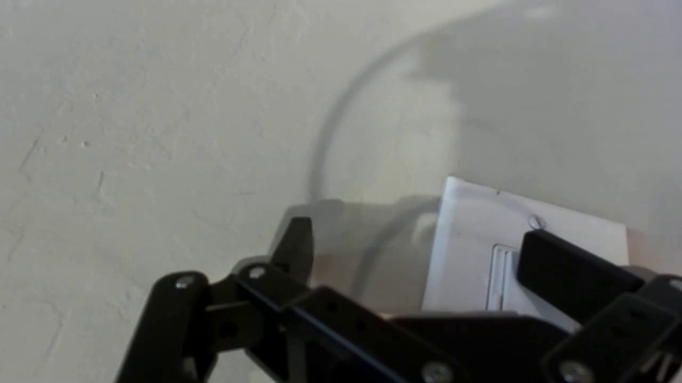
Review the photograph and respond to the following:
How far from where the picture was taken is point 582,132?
0.202m

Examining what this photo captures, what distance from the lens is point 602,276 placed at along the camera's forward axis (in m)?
0.114

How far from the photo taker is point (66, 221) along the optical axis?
16.2 centimetres

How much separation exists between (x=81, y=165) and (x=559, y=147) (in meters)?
0.227

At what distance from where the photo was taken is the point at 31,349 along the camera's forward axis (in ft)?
0.452

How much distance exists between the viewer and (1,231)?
15.8 centimetres

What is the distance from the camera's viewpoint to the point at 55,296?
147 mm

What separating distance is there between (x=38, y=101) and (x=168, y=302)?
0.156 meters

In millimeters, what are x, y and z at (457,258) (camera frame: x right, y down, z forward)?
(47, 27, 161)

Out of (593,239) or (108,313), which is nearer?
(108,313)

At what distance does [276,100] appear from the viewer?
0.200 metres

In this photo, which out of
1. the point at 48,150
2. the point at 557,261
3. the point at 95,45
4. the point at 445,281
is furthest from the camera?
the point at 95,45

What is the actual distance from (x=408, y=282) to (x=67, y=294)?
13.1cm

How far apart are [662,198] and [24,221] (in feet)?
0.931

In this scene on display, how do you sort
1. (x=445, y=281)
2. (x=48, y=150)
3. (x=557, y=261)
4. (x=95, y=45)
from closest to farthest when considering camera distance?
(x=557, y=261), (x=445, y=281), (x=48, y=150), (x=95, y=45)

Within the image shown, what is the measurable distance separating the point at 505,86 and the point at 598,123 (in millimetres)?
51

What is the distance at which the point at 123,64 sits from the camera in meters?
0.204

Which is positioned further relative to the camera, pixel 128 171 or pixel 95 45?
pixel 95 45

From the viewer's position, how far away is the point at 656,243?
17.4cm

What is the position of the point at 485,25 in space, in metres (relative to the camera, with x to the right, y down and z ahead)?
(0.087, -0.102, 0.238)

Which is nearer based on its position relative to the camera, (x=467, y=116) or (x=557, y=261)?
(x=557, y=261)

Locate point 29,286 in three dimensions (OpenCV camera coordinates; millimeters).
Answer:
(-119, 35, 148)

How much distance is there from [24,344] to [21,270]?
29 millimetres
